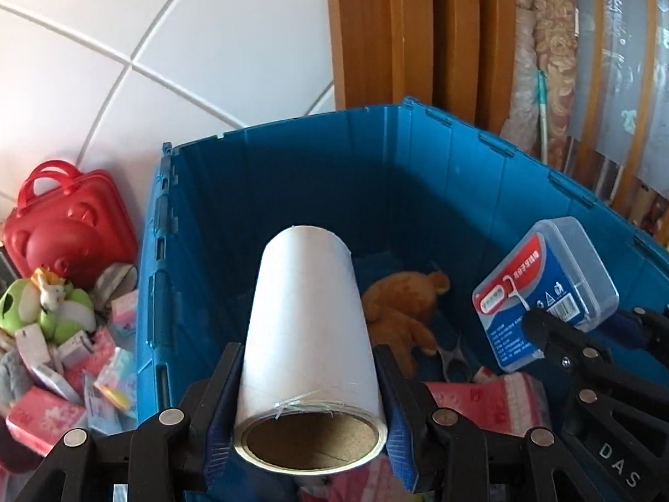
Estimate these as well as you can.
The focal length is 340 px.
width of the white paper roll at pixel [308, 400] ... 0.041m
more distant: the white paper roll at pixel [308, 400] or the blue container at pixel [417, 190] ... the blue container
